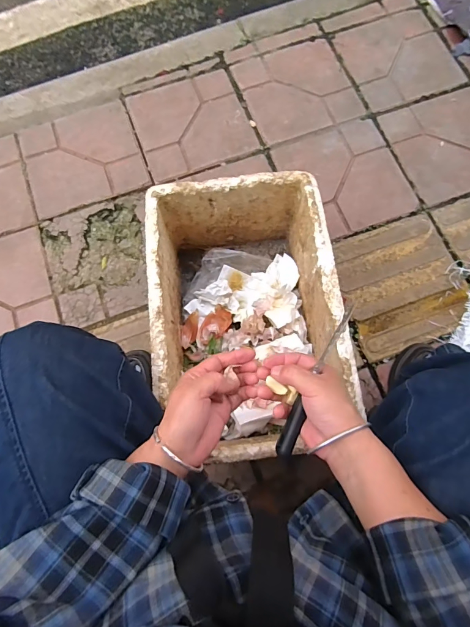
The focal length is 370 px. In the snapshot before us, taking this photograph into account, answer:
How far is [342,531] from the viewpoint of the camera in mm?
370

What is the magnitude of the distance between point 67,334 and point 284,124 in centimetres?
84.3

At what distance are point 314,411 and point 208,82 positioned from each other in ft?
3.263

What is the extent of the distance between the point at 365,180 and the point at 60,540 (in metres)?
0.941

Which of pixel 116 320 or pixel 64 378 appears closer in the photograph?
pixel 64 378

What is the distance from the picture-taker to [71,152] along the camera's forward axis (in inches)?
38.41

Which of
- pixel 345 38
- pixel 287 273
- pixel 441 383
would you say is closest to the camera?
pixel 441 383

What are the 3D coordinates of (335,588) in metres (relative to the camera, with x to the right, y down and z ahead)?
(0.078, 0.212, 0.284)

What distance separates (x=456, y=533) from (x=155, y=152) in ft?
3.209

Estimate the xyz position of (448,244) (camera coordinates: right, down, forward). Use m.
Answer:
(0.512, -0.165, 0.881)

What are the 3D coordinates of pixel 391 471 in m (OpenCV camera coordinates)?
(0.139, 0.140, 0.327)

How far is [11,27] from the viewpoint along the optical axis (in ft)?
3.688

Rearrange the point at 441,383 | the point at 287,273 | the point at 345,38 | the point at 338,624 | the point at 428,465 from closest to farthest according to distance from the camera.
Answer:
the point at 338,624 → the point at 428,465 → the point at 441,383 → the point at 287,273 → the point at 345,38

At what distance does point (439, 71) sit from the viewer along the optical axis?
1.015m

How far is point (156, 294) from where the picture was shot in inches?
23.77

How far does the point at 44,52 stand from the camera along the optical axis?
111.8cm

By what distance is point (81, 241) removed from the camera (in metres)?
0.905

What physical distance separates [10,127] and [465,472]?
1.235 m

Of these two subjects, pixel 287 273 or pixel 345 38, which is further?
pixel 345 38

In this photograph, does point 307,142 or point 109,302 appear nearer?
point 109,302

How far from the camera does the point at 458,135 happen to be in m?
0.962

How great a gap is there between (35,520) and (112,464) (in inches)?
3.45

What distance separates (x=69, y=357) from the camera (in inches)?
14.59
